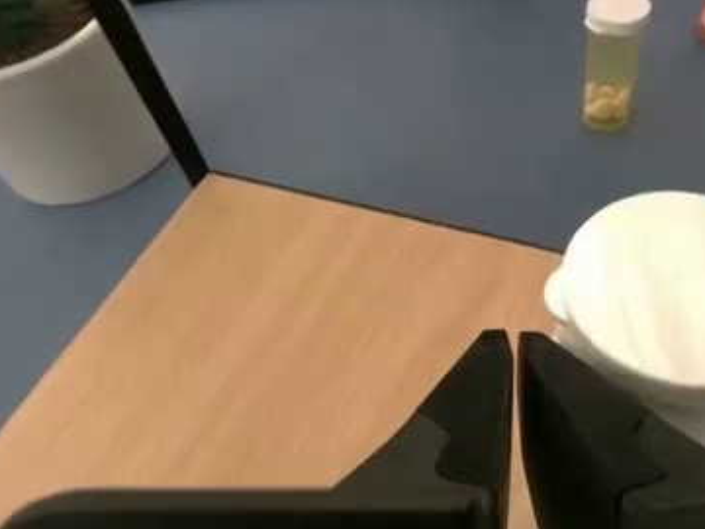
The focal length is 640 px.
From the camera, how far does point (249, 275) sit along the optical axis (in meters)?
0.225

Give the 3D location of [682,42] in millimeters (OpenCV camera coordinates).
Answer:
(180, -122, 319)

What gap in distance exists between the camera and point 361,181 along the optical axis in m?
0.305

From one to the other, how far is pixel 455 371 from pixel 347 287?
0.417 feet

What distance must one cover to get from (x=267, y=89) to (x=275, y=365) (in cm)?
20.9

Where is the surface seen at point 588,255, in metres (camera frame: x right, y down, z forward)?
(0.039, -0.001, 0.101)

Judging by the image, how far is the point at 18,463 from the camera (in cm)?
20.2

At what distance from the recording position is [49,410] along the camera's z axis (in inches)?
8.30

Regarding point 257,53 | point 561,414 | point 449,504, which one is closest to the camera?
point 449,504

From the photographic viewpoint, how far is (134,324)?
0.733 ft

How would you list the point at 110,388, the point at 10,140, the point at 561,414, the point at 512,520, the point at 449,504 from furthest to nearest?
1. the point at 10,140
2. the point at 110,388
3. the point at 512,520
4. the point at 561,414
5. the point at 449,504

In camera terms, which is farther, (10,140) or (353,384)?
(10,140)

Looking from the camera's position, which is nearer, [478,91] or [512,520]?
[512,520]

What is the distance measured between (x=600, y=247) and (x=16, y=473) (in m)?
0.180

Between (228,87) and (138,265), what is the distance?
6.58 inches

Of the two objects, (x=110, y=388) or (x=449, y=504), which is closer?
(x=449, y=504)

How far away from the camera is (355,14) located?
394 mm

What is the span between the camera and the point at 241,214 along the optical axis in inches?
9.59

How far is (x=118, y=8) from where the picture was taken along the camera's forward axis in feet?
0.675

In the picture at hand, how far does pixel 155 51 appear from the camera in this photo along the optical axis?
40.9 centimetres

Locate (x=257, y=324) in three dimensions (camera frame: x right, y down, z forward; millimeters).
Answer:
(-29, 19, 212)

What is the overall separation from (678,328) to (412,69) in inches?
11.30

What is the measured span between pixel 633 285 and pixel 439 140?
226 mm
